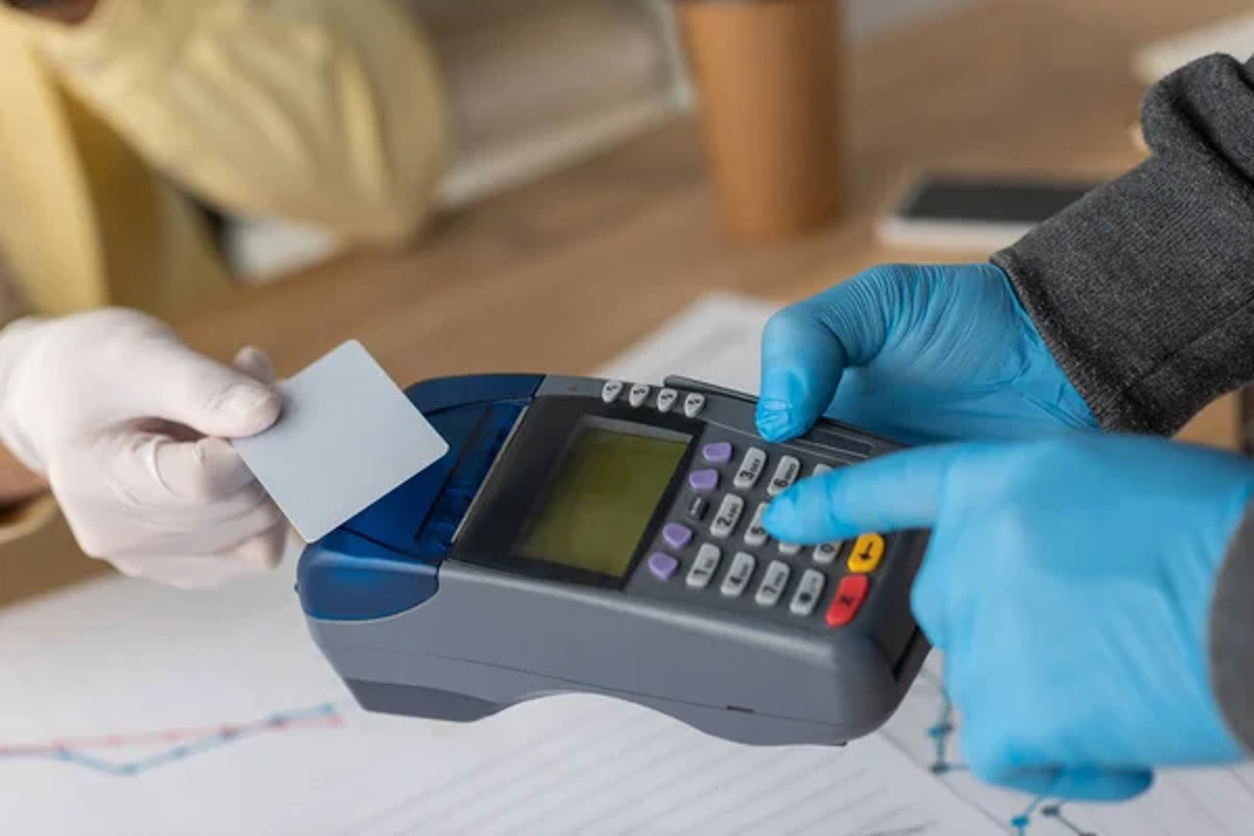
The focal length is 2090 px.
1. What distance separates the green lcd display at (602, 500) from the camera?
64.7 cm
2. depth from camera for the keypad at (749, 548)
62.6 cm
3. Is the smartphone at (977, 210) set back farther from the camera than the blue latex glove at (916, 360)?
Yes
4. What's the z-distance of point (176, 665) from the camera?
75.5 cm
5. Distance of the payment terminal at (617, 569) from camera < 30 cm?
No
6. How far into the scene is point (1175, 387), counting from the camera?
69.1 cm
